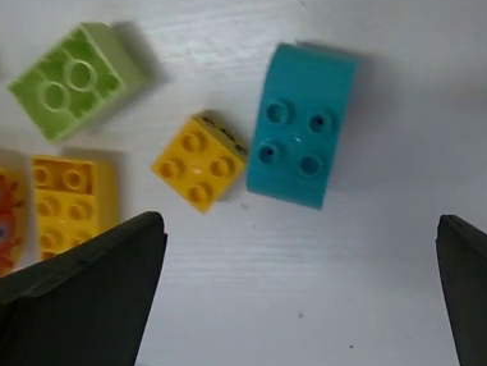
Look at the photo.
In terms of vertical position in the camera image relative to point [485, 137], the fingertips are further down.
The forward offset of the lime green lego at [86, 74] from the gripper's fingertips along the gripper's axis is 85 millimeters.
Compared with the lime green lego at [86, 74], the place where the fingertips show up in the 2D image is lower.
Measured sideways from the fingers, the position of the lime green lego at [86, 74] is 95 millimeters to the left.
